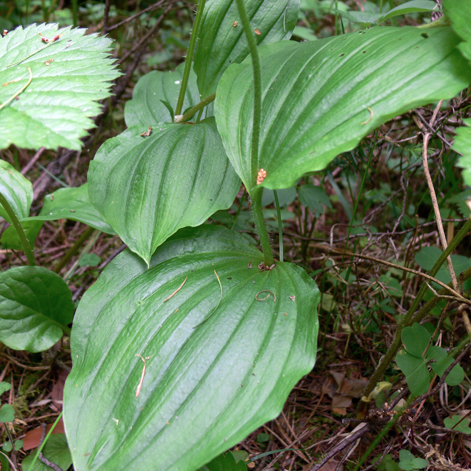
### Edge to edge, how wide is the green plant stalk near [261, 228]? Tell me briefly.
The green plant stalk near [261, 228] has a width of 0.2in.

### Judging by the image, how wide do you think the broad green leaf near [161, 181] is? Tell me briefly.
In reality, the broad green leaf near [161, 181] is 3.5in wide.

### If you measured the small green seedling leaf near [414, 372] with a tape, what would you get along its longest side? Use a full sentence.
The longest visible dimension of the small green seedling leaf near [414, 372] is 1.1in.

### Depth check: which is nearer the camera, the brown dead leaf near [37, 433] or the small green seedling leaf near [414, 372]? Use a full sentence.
Checking the brown dead leaf near [37, 433] against the small green seedling leaf near [414, 372], the one with less depth is the small green seedling leaf.

